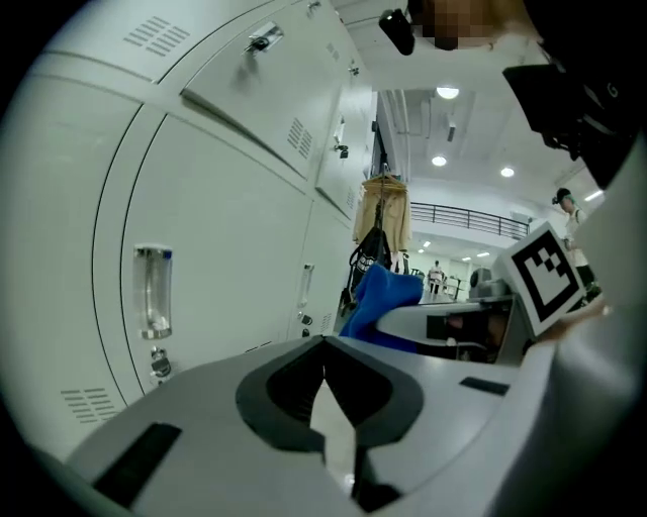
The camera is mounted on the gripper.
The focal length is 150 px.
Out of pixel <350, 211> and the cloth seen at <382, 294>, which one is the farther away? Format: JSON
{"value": "pixel <350, 211>"}
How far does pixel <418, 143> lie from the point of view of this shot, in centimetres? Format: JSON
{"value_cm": 403.7}
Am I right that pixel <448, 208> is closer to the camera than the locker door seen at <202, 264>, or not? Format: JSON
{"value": false}
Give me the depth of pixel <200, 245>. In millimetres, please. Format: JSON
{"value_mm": 163}
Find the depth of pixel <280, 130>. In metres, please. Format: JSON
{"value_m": 0.221}
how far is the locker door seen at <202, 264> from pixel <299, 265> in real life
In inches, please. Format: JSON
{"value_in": 8.0}
